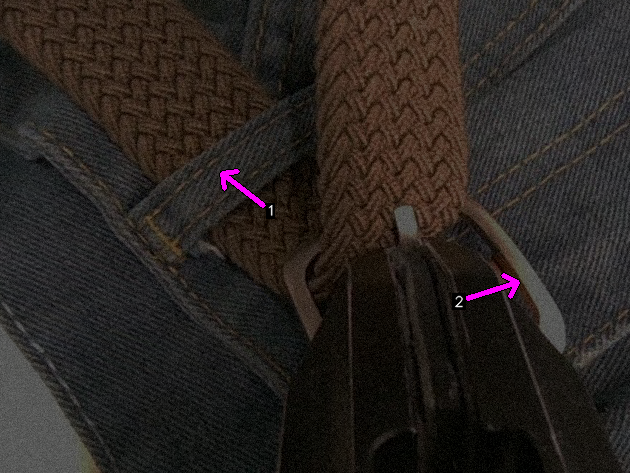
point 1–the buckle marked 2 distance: 5.9 cm
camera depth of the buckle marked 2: 9.3 cm
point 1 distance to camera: 11.1 cm
